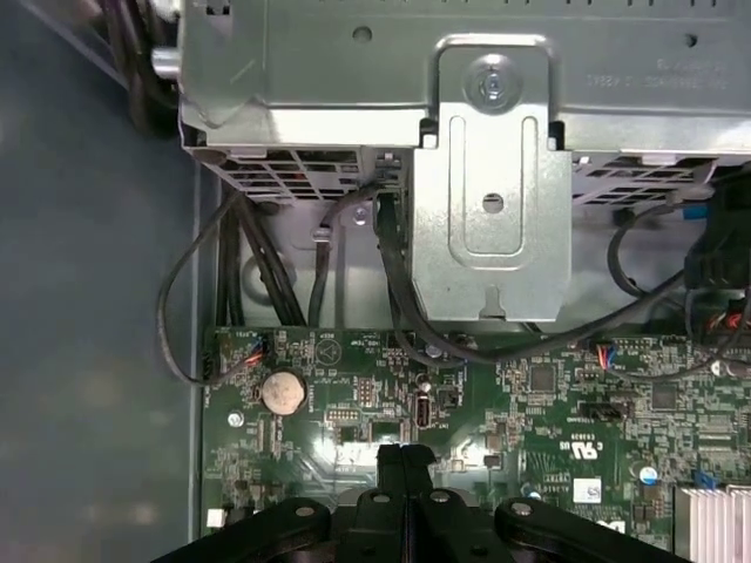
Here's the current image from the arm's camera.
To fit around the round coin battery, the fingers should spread 0.8 in.
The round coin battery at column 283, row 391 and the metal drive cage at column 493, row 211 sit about 5.1 in from each other.
